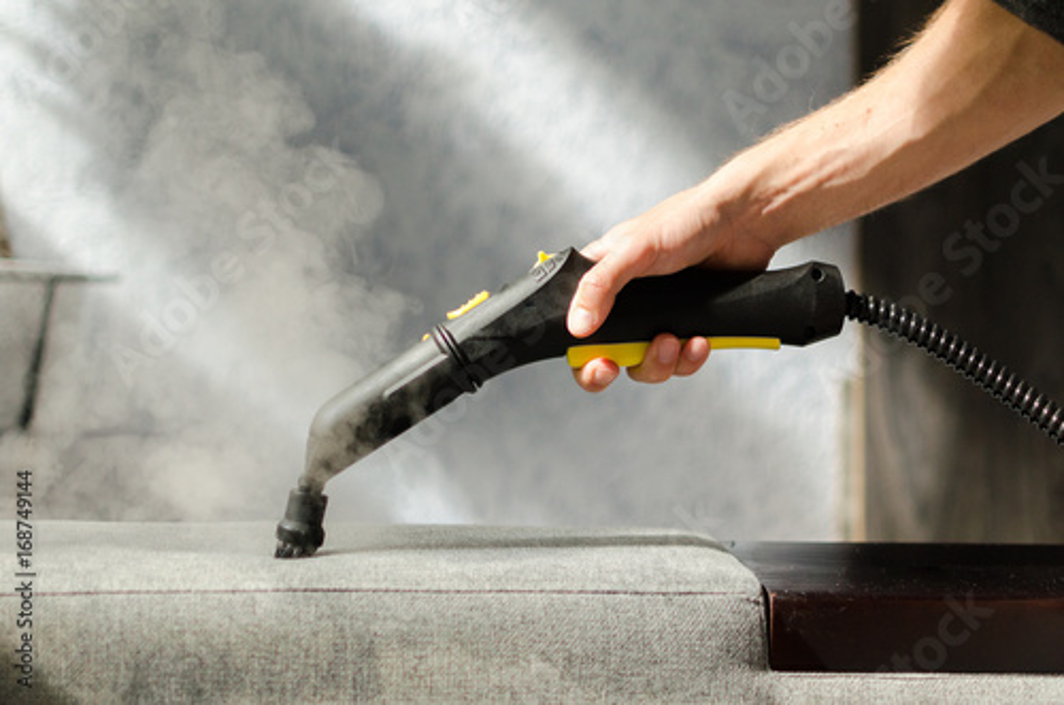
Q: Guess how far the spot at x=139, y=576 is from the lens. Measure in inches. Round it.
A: 23 in
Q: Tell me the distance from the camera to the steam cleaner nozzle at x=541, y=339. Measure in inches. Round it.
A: 25 in
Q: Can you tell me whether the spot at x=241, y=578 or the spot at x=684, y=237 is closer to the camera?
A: the spot at x=241, y=578
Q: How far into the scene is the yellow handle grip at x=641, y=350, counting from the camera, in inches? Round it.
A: 26 in
